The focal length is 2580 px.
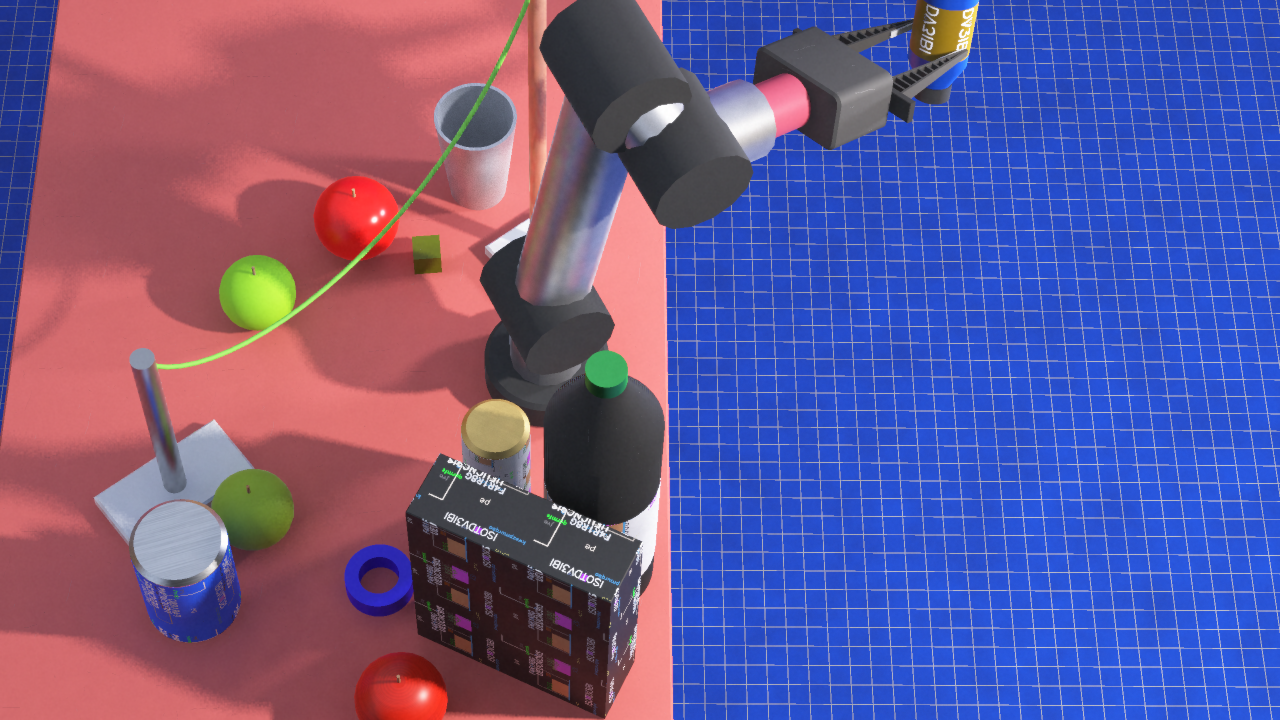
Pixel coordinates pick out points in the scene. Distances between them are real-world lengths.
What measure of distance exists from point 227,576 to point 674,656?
936 mm

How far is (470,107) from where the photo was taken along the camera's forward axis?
219.2 centimetres

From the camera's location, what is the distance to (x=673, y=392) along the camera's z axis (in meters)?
2.987

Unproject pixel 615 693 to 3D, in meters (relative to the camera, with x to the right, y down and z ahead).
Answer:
(-0.019, 0.258, 1.996)

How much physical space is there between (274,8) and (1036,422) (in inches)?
43.03

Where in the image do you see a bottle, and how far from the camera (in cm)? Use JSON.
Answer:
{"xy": [941, 39], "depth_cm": 198.1}

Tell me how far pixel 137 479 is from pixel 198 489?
0.050 m

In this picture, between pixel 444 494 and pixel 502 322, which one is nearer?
pixel 444 494

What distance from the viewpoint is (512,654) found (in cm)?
197.4

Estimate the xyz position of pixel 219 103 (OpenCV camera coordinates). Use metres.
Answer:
(-0.372, -0.227, 2.282)

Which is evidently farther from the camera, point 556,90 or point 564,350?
point 556,90

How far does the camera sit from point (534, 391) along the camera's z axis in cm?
210.4

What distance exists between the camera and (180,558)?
1935mm

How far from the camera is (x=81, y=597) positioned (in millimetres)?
2036

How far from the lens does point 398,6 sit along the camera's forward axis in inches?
92.24

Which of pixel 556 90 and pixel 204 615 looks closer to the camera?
pixel 204 615

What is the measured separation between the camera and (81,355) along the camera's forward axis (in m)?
2.148

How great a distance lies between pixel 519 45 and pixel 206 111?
286 mm
